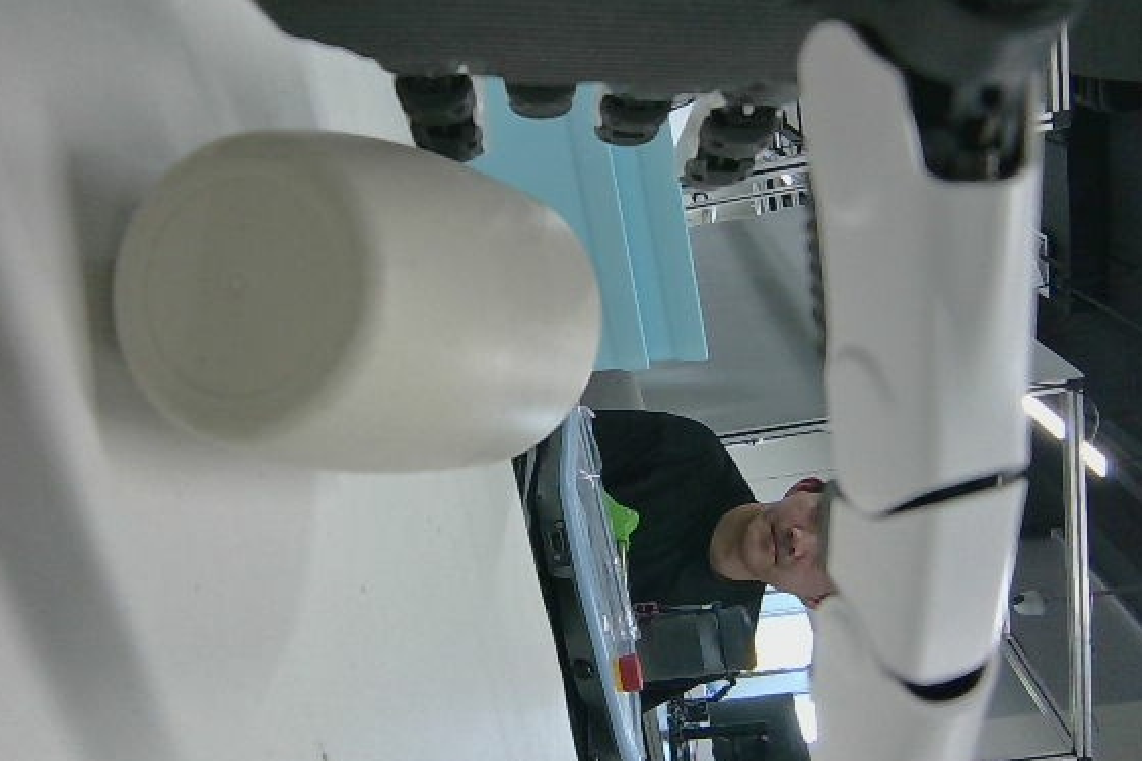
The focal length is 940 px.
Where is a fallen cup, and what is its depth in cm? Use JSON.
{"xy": [345, 301], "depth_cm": 13.7}
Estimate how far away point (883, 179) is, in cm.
8.0
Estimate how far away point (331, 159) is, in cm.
14.2
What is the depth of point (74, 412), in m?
0.15
